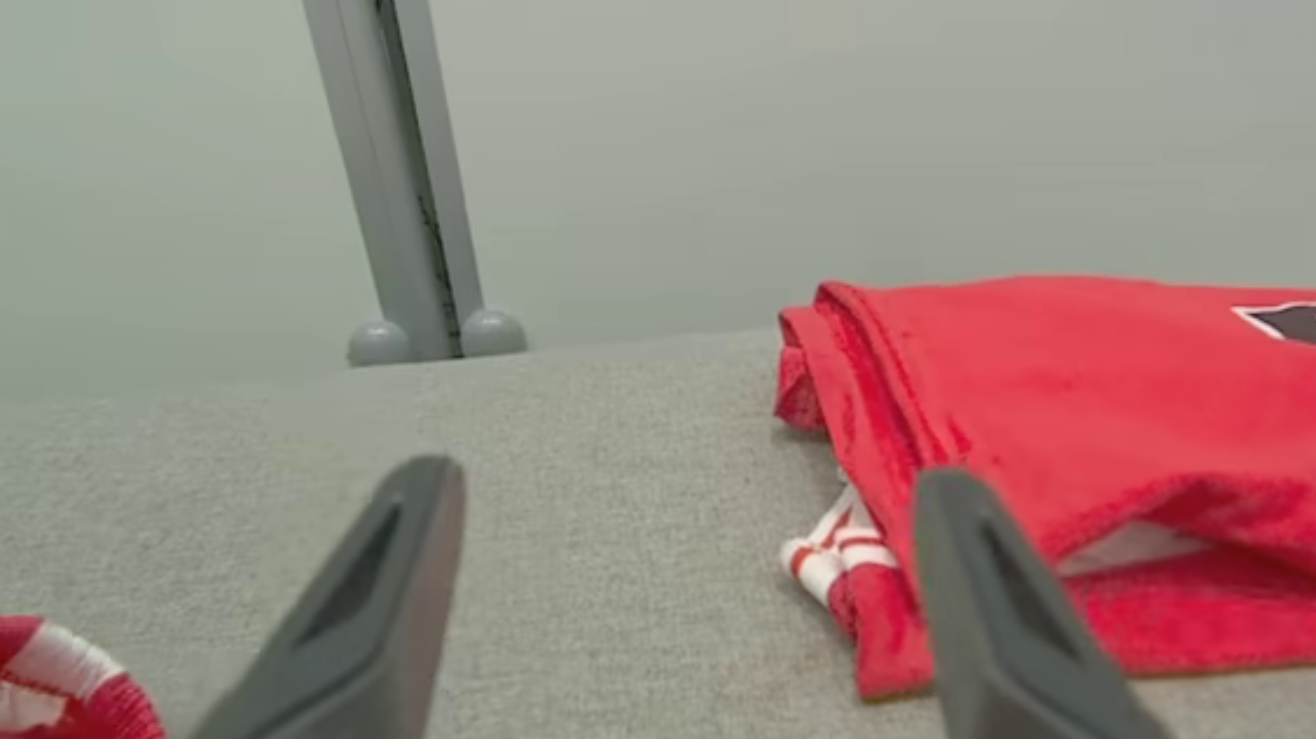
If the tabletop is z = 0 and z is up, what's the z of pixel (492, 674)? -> about 0 millimetres
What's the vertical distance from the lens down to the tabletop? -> about 186 millimetres
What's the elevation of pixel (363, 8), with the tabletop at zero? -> about 53 millimetres
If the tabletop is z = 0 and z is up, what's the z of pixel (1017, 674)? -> about 125 millimetres
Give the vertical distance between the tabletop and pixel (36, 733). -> about 19 millimetres
